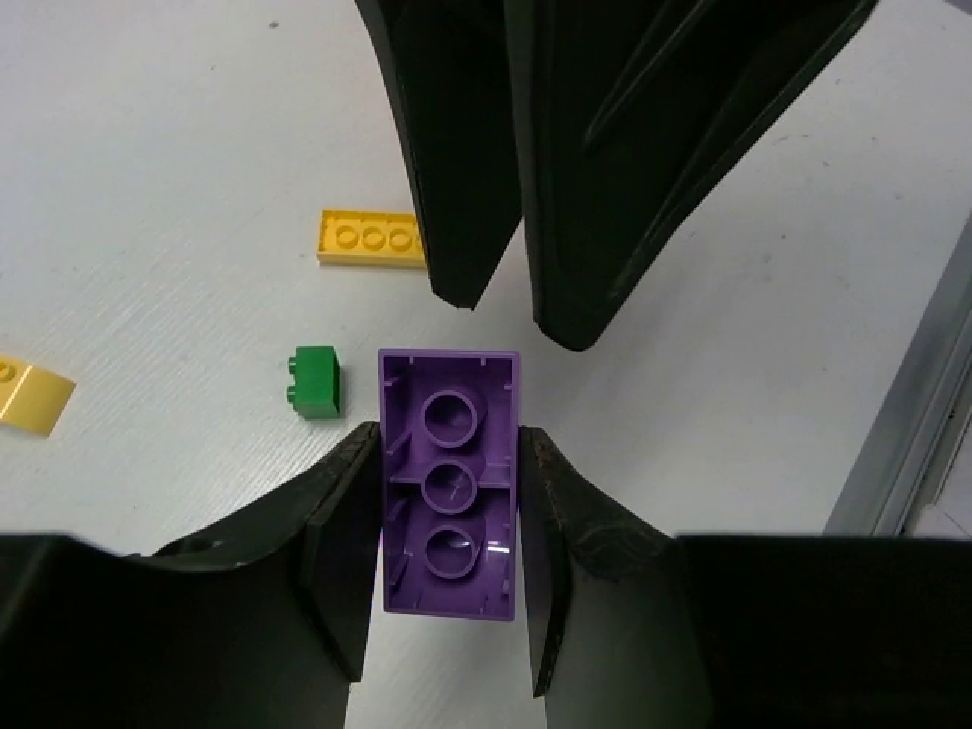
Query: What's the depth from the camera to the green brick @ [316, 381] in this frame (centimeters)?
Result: 30.4
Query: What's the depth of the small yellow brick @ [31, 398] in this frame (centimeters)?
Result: 30.5
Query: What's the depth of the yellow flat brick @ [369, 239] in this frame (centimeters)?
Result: 36.2
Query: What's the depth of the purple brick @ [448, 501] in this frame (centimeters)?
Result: 13.4
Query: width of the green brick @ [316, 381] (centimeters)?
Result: 2.5
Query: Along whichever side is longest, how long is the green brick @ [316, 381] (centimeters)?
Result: 4.0
